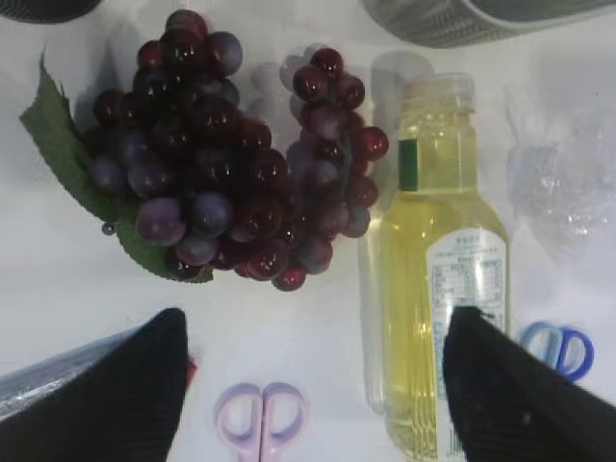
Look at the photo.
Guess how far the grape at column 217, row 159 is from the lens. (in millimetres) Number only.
183

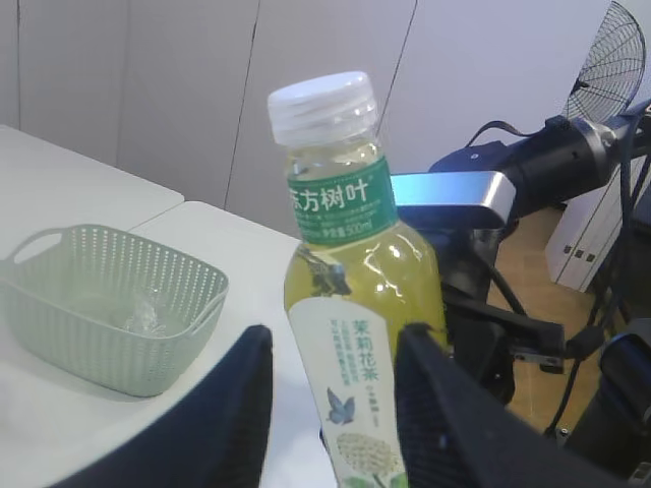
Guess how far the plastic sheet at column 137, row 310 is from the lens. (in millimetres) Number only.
577

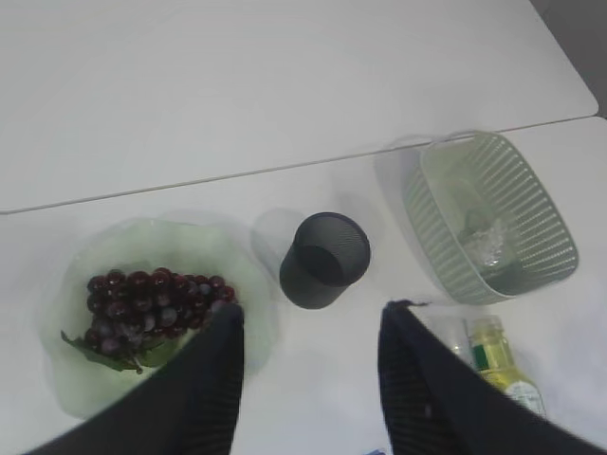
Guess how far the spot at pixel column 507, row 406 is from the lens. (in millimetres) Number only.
74

